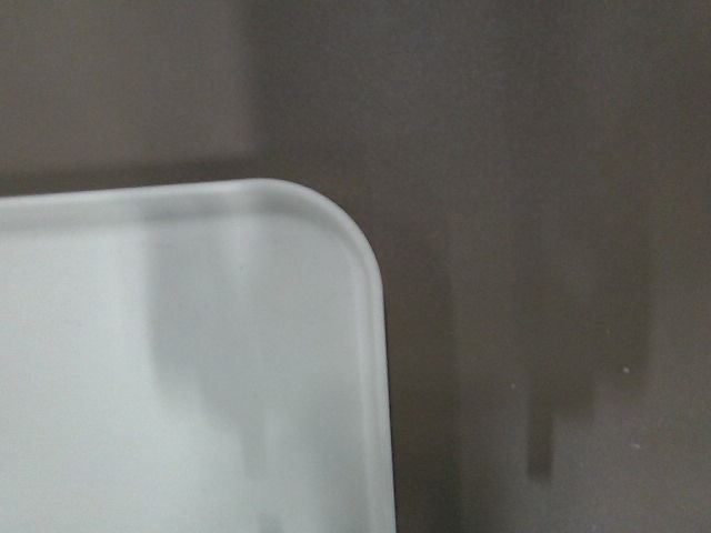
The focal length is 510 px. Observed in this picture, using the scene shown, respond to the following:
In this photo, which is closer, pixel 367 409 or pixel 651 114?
pixel 651 114

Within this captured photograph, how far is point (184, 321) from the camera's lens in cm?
17.1

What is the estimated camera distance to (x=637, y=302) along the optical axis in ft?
0.508

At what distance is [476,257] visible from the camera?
0.158 m

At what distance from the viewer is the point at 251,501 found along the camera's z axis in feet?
0.587

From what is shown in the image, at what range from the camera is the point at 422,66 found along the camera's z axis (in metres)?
0.150

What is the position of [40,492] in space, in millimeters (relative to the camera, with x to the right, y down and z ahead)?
(-116, 83, 187)

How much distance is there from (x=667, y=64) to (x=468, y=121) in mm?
56

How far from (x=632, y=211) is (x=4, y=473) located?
232mm

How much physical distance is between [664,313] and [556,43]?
3.39 inches

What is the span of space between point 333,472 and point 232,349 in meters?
0.054

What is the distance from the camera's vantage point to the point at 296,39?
0.501 ft

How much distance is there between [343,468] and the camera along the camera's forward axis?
0.173 meters

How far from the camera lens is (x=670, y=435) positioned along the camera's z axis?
16.0 cm

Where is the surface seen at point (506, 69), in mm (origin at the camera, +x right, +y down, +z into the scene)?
(43, -56, 148)

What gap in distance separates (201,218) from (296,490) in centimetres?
9.8

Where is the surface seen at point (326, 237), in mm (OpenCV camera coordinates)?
(-10, -9, 160)

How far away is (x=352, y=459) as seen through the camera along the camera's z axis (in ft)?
0.564

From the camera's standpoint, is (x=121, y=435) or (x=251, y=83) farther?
(x=121, y=435)

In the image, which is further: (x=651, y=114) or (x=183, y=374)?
(x=183, y=374)

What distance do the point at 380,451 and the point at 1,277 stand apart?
0.462 feet
